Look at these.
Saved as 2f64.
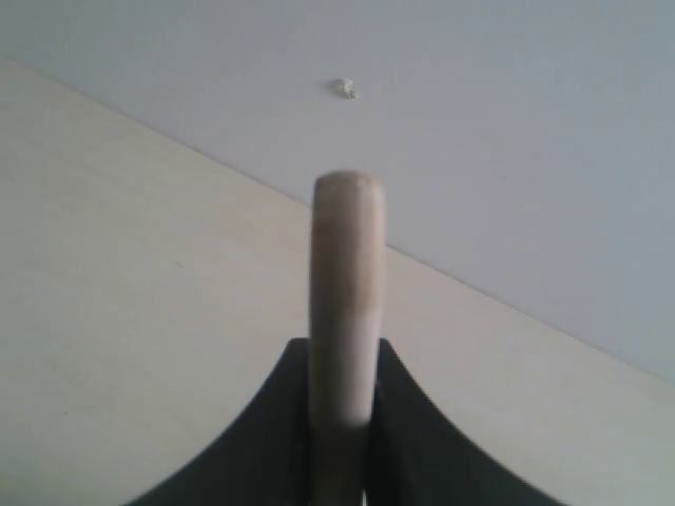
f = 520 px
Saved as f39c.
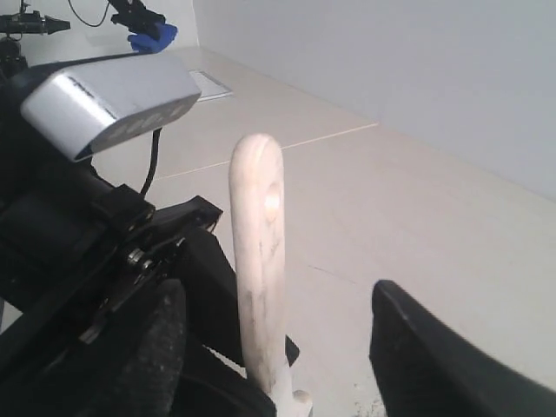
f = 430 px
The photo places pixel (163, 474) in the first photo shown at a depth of 26 cm.
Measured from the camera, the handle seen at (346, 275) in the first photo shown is 7 cm away.
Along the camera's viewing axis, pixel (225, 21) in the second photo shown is 156 cm out.
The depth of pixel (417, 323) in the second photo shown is 9 cm.
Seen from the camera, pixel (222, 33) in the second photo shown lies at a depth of 162 cm.
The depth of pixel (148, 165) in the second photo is 83 cm.
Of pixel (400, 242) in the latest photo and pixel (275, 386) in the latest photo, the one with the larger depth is pixel (400, 242) in the latest photo.
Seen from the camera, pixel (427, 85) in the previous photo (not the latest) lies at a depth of 45 cm.
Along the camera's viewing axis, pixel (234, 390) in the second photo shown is 15 cm out.
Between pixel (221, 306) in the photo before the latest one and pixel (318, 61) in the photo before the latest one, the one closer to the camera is pixel (221, 306) in the photo before the latest one.
